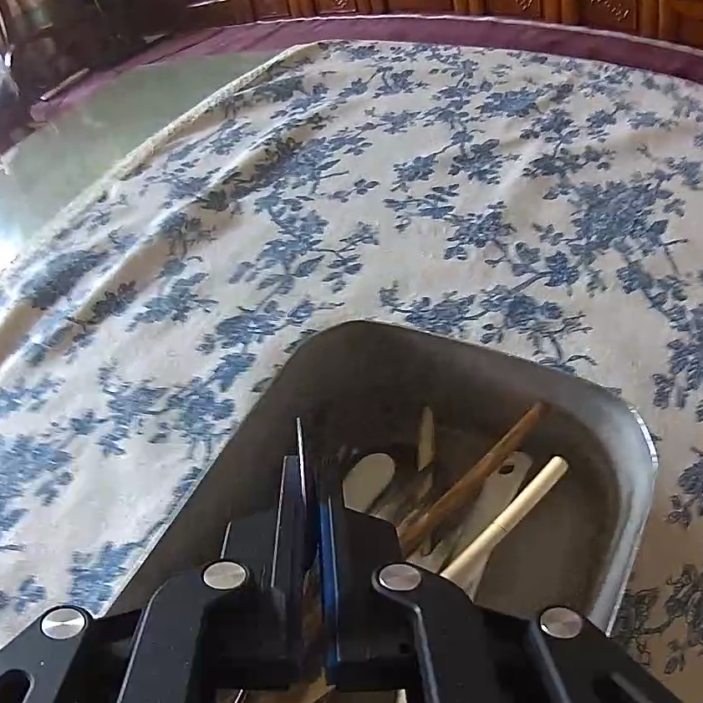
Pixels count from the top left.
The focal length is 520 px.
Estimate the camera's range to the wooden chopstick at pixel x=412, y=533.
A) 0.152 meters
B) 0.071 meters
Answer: A
